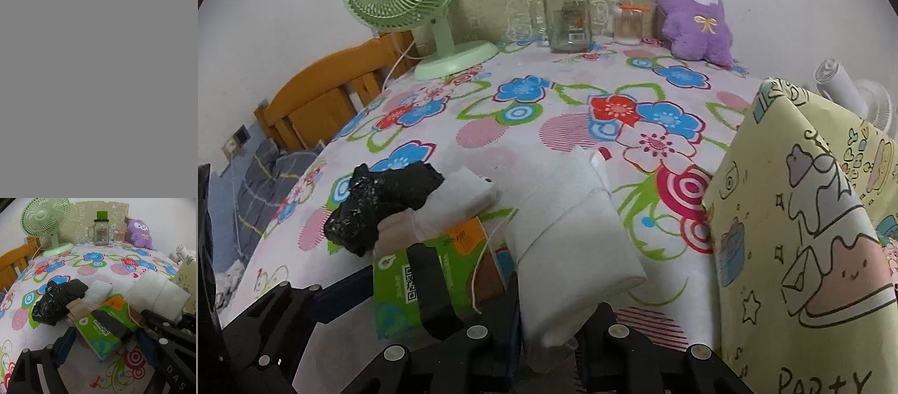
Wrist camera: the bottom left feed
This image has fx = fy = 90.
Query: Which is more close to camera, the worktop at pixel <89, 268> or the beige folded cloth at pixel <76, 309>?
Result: the beige folded cloth
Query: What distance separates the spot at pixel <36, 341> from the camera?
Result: approx. 4.2 inches
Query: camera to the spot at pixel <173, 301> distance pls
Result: approx. 3.2 inches
